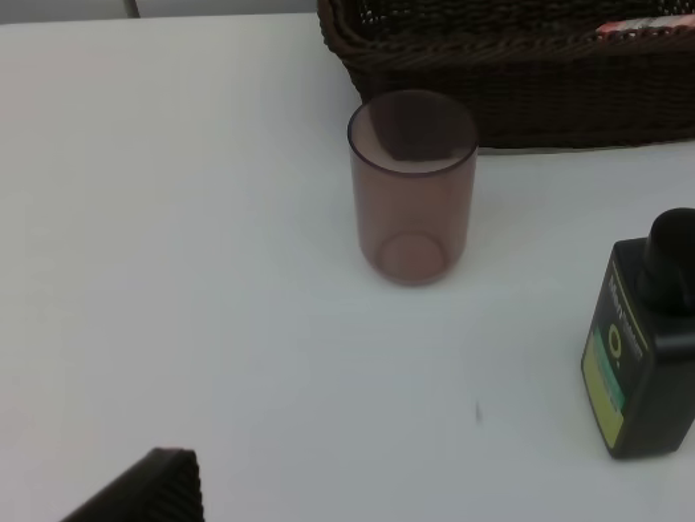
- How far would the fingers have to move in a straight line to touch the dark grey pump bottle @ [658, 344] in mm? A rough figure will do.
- 226 millimeters
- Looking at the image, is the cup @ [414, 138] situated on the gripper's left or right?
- Left
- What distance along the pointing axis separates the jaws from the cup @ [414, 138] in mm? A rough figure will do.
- 329 millimeters
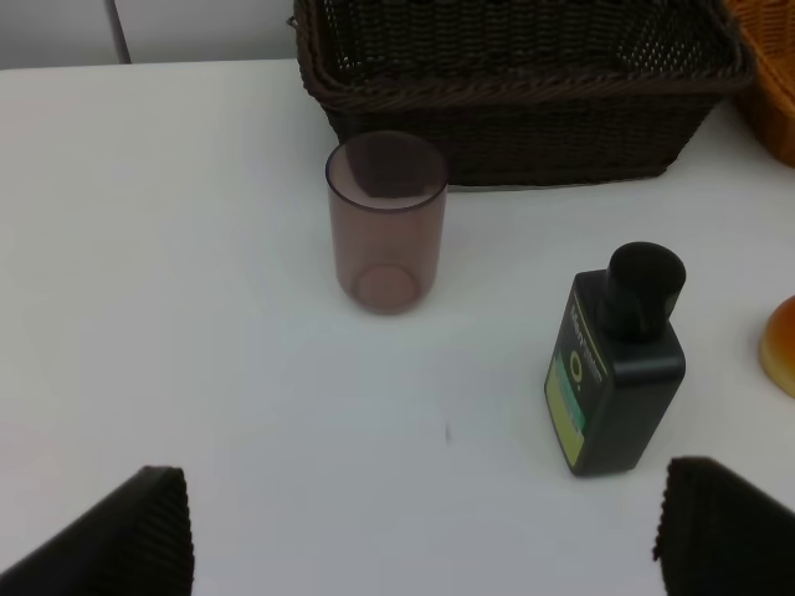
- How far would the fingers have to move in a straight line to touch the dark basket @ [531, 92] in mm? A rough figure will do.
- 381 millimeters
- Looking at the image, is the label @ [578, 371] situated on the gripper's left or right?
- Right
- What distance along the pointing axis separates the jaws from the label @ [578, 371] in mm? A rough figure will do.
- 227 millimeters
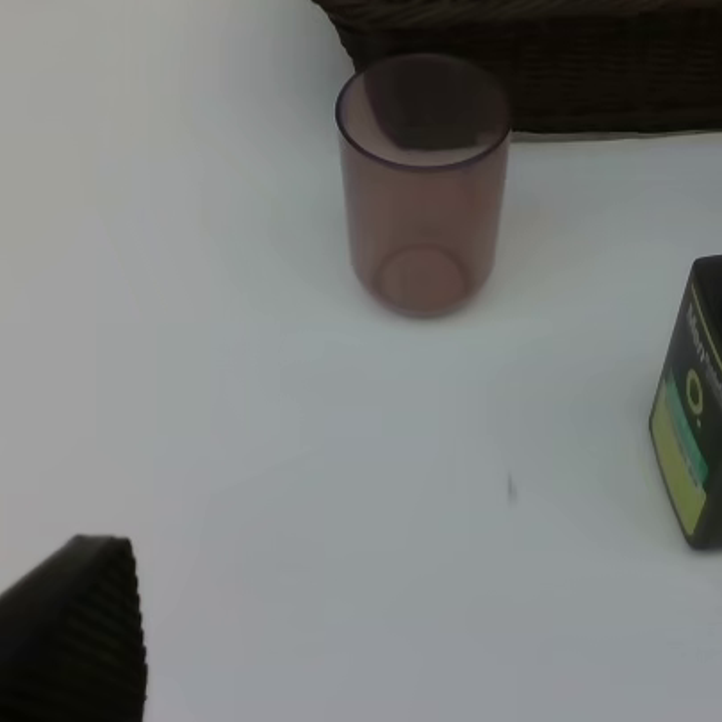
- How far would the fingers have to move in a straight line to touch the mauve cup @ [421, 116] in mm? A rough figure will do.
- 331 millimeters
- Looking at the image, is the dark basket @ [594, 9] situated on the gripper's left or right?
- Right
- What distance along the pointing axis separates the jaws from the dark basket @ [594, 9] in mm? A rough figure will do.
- 371 millimeters
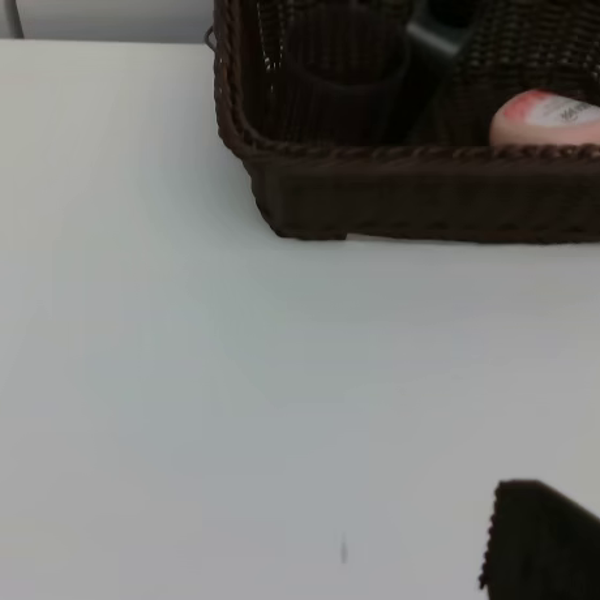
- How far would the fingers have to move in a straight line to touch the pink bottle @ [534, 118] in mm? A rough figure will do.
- 437 millimeters
